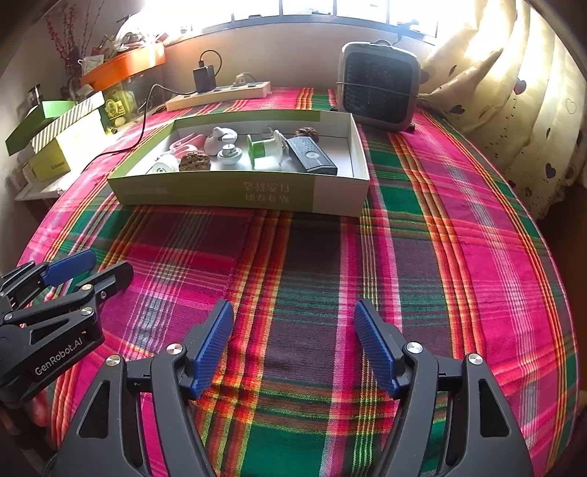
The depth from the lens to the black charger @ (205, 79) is 382 mm.
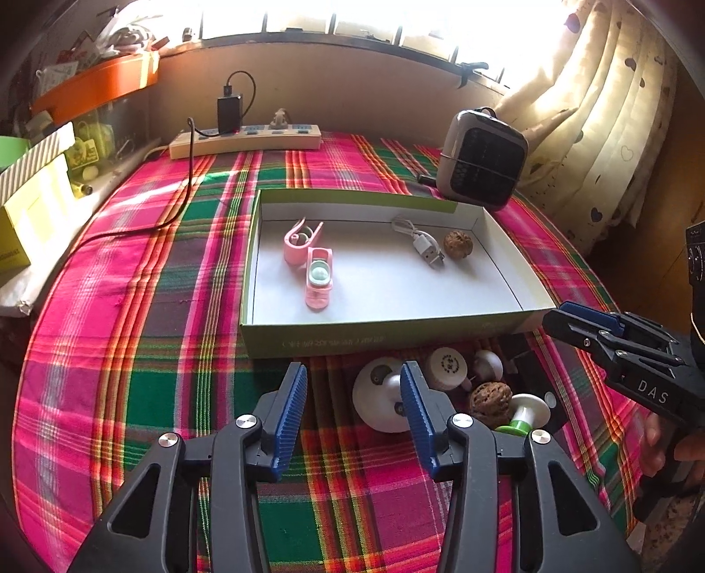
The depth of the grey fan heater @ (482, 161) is 288 mm.
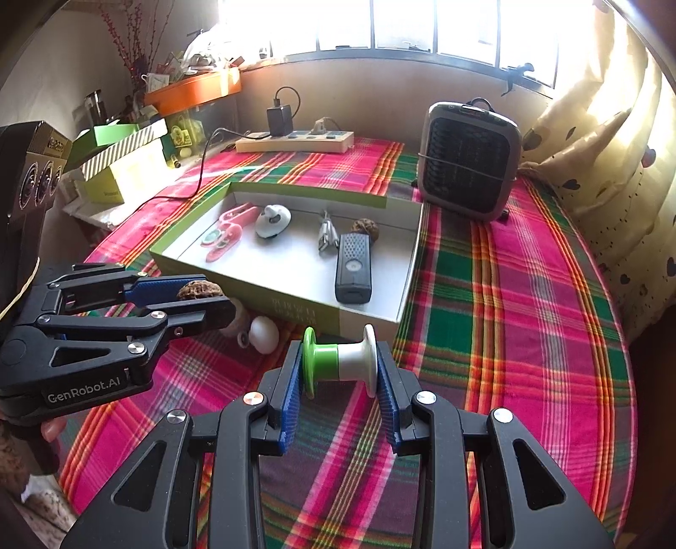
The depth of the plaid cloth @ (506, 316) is 186 mm.
